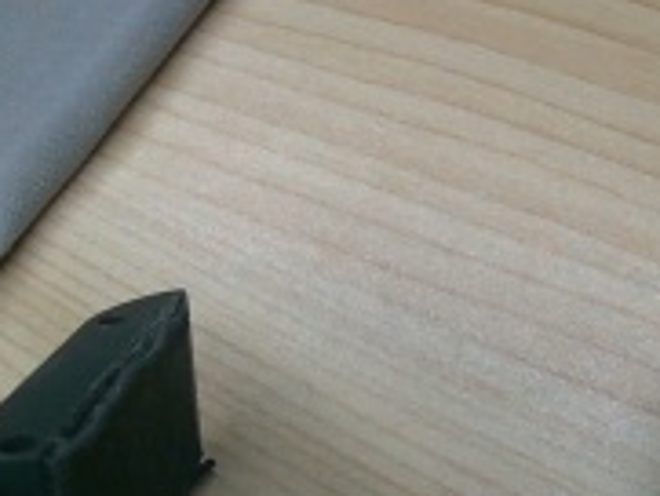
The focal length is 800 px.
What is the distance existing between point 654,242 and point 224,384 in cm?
7.4

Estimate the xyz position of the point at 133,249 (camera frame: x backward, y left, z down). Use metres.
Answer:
(-0.140, 0.033, 0.000)

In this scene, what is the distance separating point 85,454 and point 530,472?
0.226 feet

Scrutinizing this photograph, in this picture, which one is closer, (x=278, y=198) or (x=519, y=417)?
(x=519, y=417)

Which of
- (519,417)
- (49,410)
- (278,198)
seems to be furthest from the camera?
(278,198)

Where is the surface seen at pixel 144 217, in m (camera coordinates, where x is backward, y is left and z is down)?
(-0.143, 0.032, -0.005)

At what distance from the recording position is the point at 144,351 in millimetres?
80

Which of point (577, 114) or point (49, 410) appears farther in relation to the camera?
point (577, 114)

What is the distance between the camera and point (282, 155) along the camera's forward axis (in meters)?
0.146

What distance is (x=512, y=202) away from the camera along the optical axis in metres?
0.135

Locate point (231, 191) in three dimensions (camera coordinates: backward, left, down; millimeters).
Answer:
(-143, 17, -10)

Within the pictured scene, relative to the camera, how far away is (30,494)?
6.3cm

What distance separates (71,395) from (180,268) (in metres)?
0.066

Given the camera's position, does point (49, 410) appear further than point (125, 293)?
No

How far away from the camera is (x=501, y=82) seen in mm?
144

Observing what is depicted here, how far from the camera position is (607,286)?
0.125m

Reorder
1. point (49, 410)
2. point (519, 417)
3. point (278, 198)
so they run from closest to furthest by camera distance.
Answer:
point (49, 410) → point (519, 417) → point (278, 198)

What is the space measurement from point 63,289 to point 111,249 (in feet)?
0.033

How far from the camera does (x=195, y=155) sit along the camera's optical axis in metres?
0.148

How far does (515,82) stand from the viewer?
0.144 metres

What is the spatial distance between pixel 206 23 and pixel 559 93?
7.2cm

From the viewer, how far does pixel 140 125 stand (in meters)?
0.153
